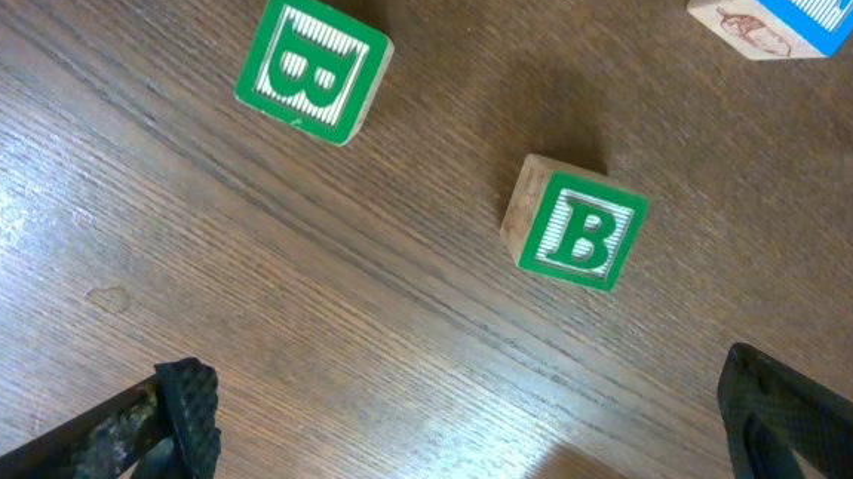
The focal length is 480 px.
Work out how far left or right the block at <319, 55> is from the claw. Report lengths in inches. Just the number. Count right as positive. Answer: -1.3
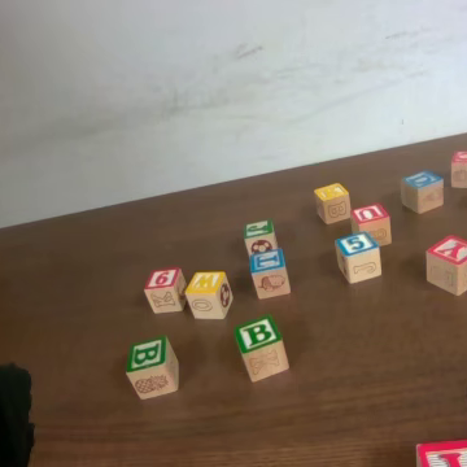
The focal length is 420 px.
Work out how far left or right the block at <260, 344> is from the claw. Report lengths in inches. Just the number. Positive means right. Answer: 0.6
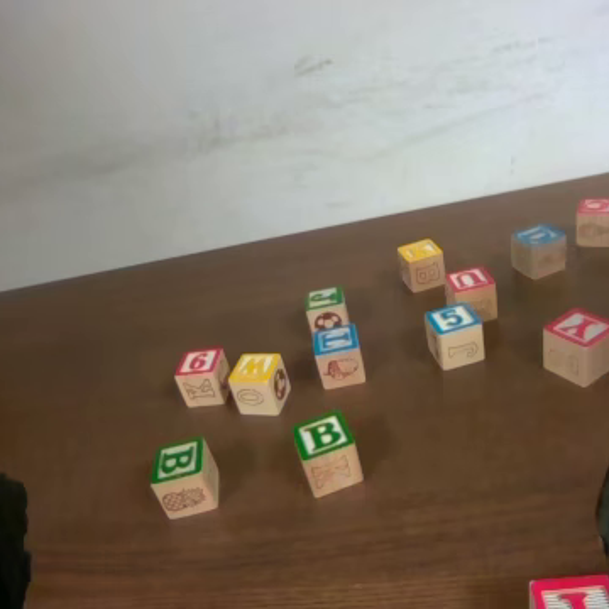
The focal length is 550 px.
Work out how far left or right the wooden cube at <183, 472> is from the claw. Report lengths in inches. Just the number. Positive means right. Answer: -2.4
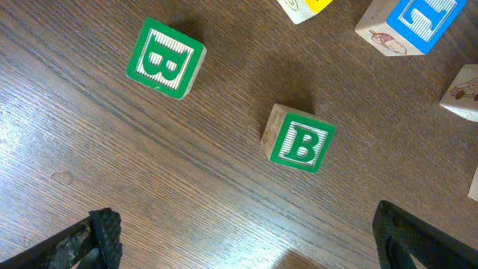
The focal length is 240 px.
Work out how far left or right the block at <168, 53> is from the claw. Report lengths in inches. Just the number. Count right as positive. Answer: -1.3
